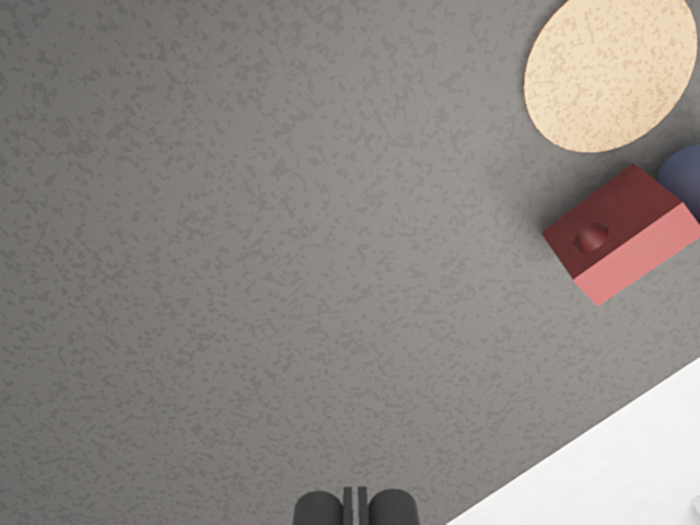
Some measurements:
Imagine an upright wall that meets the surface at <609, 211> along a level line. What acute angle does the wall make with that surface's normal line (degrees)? 90 deg
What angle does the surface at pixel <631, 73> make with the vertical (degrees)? 90 deg
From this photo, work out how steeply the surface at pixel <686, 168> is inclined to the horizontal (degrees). 88 deg
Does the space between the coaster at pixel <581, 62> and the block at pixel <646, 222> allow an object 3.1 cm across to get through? no
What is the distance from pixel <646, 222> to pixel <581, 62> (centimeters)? 9.8 cm
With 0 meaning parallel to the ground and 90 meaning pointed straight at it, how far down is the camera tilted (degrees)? 58 deg
